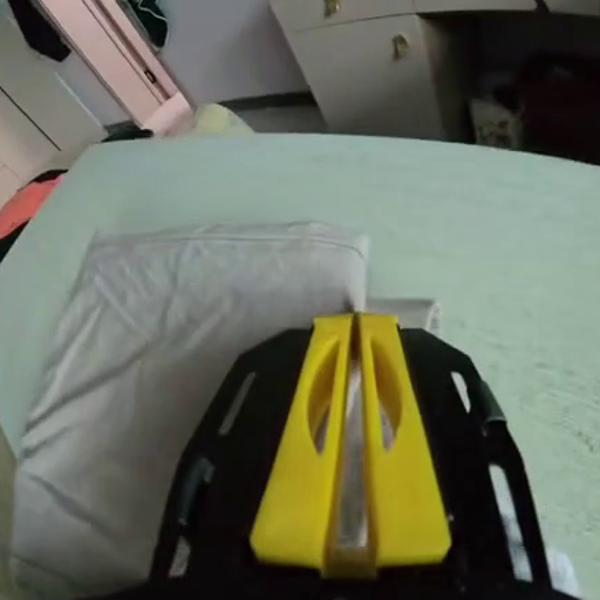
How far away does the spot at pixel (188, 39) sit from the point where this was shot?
2.165 metres
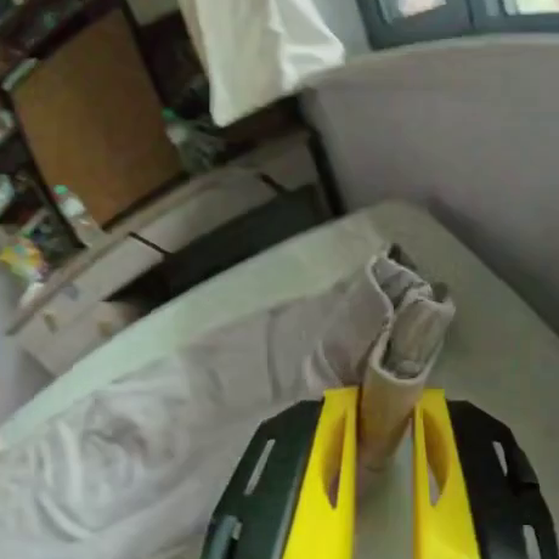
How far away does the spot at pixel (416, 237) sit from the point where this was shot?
0.371 metres
